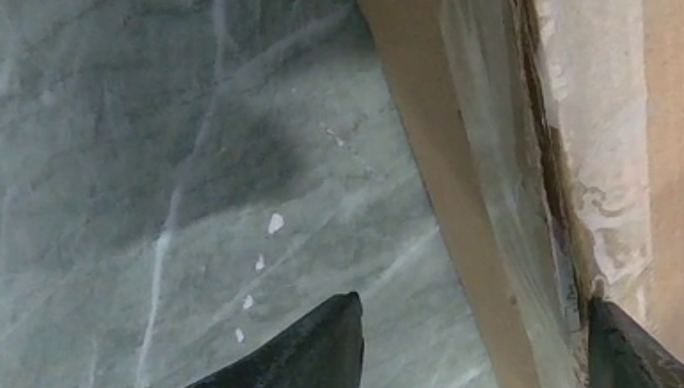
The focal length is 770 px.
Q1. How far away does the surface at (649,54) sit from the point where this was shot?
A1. The camera sees the surface at (649,54) at a depth of 11cm.

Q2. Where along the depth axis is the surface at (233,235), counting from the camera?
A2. The distance between the lens and the surface at (233,235) is 17cm.

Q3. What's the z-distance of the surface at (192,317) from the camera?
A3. The range from the camera to the surface at (192,317) is 18cm.

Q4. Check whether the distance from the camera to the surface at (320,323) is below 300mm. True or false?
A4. True

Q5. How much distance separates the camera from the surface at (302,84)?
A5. The range from the camera to the surface at (302,84) is 16cm.

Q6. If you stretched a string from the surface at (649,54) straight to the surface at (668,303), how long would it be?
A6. Measured in 3D, the distance from the surface at (649,54) to the surface at (668,303) is 7cm.

